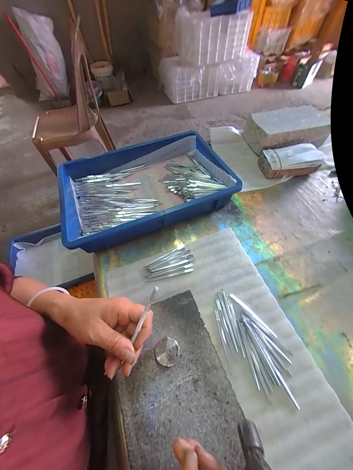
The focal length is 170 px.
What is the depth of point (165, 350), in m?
0.232
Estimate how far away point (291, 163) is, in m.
0.490
